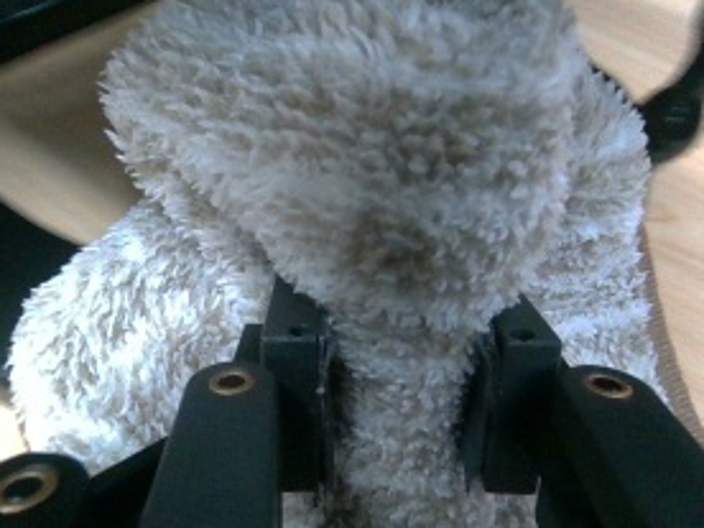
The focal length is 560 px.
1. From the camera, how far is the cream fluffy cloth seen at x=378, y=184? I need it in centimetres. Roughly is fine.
Maybe 9cm.
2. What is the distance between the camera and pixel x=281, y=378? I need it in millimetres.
Looks like 79mm.
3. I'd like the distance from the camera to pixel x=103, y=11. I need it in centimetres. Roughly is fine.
It's 22cm away.
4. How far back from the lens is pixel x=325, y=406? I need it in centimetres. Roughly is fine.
About 8cm from the camera.
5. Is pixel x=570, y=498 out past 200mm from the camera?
No.
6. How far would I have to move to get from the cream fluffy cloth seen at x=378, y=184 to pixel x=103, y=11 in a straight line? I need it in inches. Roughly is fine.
About 8in.
